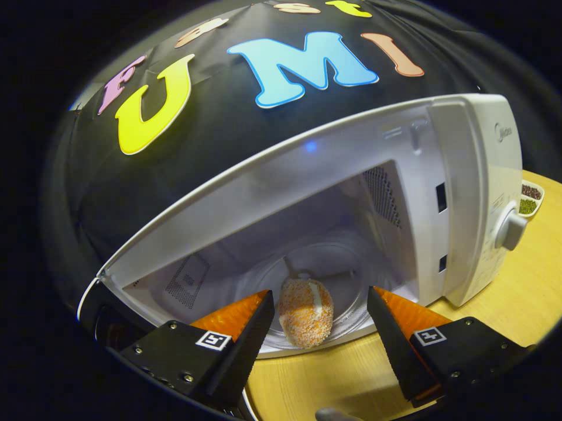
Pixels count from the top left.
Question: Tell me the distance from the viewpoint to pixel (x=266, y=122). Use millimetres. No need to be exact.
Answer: 510

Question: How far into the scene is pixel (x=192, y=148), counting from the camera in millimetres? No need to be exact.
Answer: 464

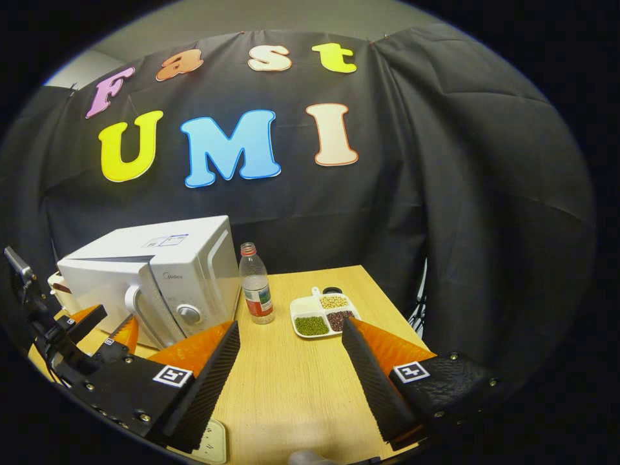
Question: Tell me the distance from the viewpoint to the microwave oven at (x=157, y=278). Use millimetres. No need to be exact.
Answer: 284

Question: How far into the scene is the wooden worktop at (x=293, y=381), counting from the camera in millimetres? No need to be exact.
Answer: 323

